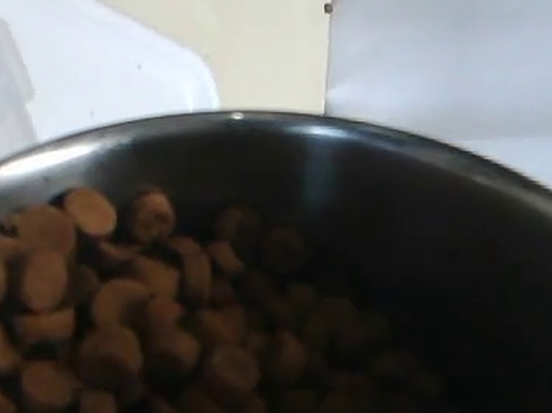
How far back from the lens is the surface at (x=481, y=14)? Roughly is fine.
About 57 cm
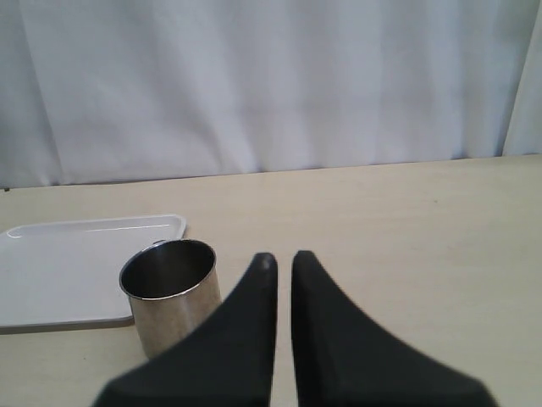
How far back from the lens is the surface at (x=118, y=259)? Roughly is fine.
About 52 cm
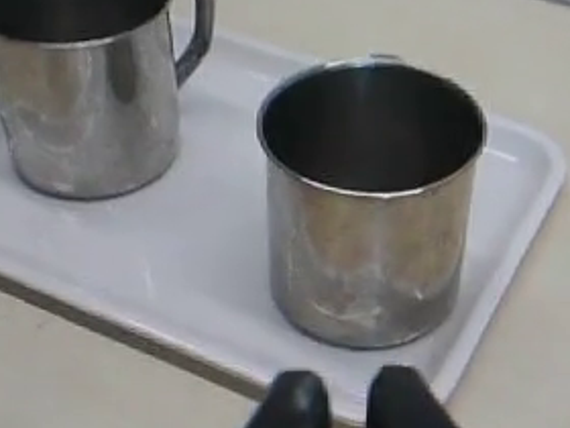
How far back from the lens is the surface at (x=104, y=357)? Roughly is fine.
About 38 cm
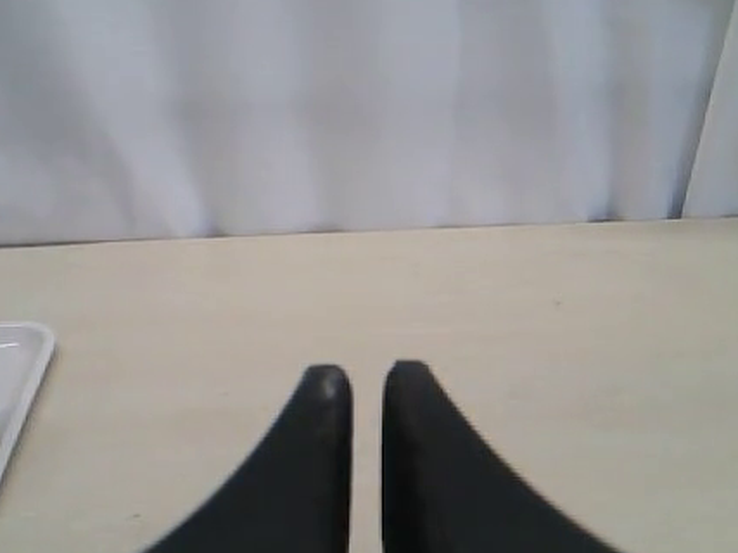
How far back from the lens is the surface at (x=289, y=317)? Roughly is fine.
About 60 cm
